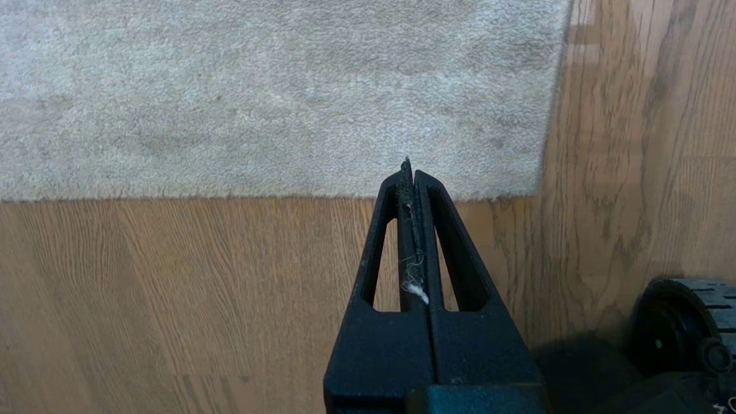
**As seen in the photo, which lies farther from the camera: the point at [579, 336] or the point at [486, 77]? Tell me briefly.**
The more distant is the point at [579, 336].

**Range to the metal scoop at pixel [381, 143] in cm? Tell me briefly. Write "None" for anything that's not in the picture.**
None

